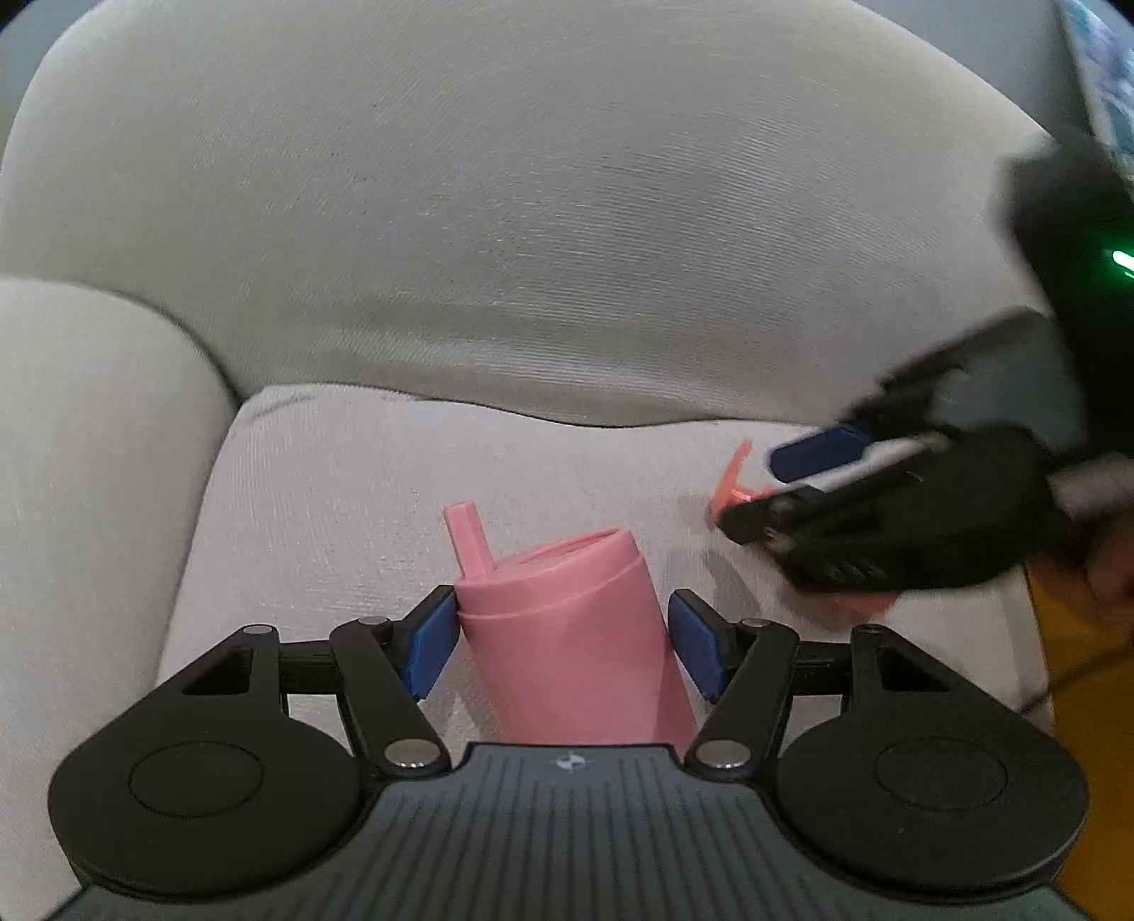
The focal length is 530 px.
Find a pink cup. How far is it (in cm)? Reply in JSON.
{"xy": [568, 641], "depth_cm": 12.6}
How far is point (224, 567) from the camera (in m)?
0.21
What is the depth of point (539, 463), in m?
0.26
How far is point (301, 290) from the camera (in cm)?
28.9
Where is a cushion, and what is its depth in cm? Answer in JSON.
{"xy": [320, 526], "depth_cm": 22.8}
